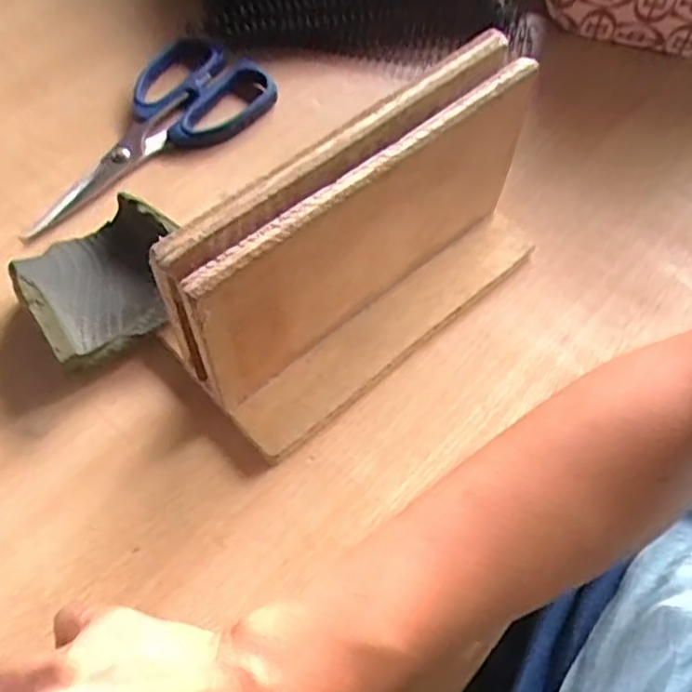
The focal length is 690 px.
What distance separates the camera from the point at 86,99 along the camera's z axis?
441 mm

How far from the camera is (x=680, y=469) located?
0.846 ft

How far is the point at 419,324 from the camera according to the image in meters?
0.361

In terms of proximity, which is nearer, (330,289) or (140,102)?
(330,289)

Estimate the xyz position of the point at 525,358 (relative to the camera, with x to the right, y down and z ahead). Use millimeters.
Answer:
(95, 7, 368)

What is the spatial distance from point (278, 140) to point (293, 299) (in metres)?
0.177

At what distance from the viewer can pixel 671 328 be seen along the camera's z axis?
14.97 inches

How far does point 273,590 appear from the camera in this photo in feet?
1.001

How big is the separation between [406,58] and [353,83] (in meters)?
0.041

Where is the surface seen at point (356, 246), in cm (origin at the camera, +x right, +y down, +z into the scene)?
(0.5, -4.4, 30.8)

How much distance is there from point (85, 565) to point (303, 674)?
0.126 meters

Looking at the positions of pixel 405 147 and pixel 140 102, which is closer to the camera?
pixel 405 147

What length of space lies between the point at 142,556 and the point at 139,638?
0.074m

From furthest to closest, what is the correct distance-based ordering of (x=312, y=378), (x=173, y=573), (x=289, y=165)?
1. (x=312, y=378)
2. (x=173, y=573)
3. (x=289, y=165)

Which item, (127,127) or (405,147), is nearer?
(405,147)

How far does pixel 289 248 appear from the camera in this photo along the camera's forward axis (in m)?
0.271

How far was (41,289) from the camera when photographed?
34.1cm

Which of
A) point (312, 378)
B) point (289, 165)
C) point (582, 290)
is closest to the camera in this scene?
point (289, 165)

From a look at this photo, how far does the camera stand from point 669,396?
10.20 inches

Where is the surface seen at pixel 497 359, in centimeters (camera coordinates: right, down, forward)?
(8.0, 0.7, 36.8)

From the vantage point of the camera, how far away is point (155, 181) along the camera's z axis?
1.344 feet

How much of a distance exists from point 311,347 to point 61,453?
5.10 inches

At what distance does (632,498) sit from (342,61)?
0.340m
